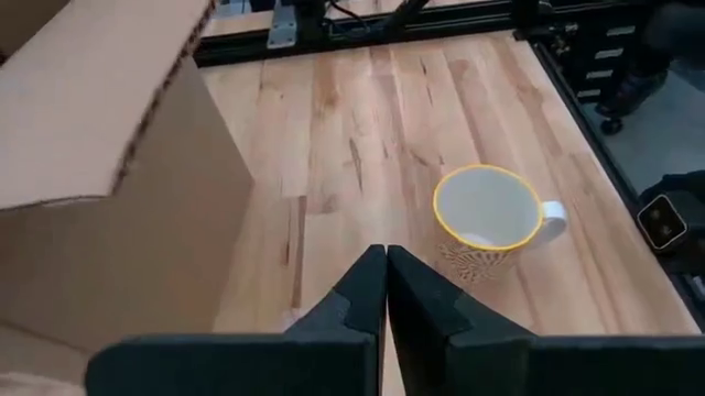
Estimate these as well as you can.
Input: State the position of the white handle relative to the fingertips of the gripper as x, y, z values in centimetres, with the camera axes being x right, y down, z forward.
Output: 15.7, 0.0, 18.9
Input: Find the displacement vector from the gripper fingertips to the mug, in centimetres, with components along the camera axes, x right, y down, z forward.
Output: 10.5, -0.6, 18.1
